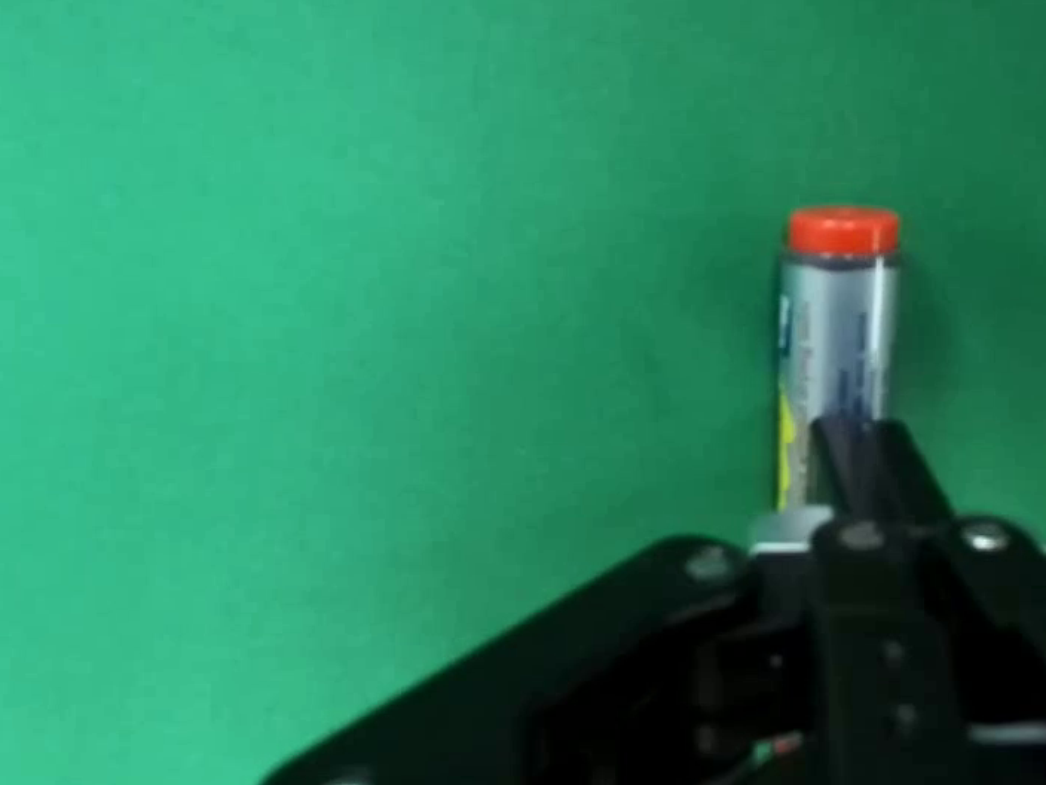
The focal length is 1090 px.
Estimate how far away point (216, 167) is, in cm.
17.0
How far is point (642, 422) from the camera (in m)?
0.186
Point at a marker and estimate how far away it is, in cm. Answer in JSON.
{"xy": [844, 238], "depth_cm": 16.9}
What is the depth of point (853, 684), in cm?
9.4
